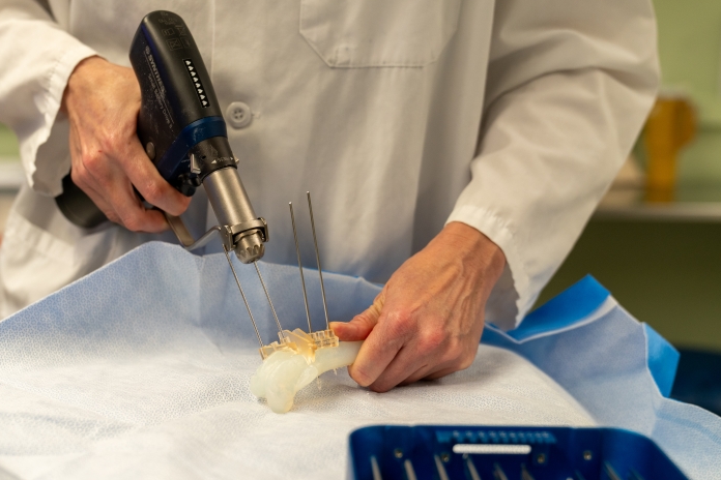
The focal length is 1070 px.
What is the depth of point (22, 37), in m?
0.872
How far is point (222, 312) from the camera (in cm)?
83.0
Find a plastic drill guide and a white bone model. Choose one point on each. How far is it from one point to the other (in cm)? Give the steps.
Plastic drill guide: at (300, 342), depth ≈ 74.9 cm
White bone model: at (298, 364), depth ≈ 72.4 cm
Difference across the image ≈ 1.2 cm
Depth difference = 74.9 − 72.4 = 2.5 cm
Distance = √(difference across the image² + depth difference²) = √(1.2² + 2.5²) = 2.8 cm
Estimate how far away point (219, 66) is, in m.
0.858
